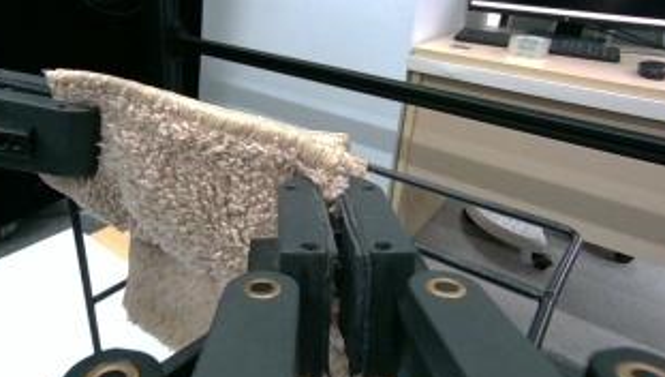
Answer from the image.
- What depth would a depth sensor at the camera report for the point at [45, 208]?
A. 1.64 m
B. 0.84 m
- A.
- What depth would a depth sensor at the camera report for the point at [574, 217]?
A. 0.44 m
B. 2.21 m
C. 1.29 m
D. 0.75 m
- C.
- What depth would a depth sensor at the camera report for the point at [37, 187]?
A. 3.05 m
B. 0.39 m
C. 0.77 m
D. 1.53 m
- D.
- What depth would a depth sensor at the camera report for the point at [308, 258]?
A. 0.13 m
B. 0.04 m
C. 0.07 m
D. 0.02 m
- C.
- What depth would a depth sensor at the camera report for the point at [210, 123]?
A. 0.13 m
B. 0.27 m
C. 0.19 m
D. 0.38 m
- A.
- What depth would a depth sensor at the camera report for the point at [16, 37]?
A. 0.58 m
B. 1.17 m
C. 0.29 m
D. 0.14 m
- B.
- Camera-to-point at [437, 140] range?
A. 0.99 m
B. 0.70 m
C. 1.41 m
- C.
